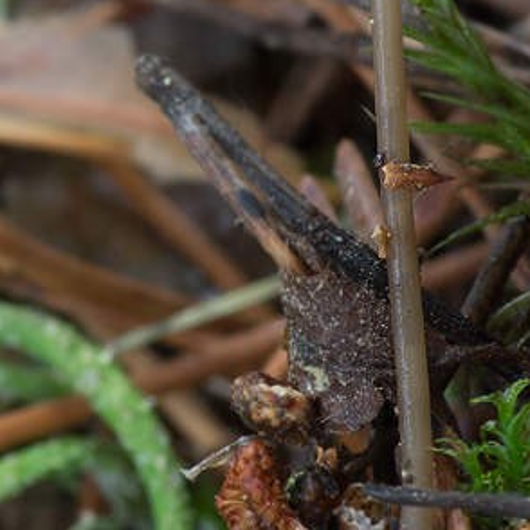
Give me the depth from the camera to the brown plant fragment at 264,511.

About 7.8 cm.

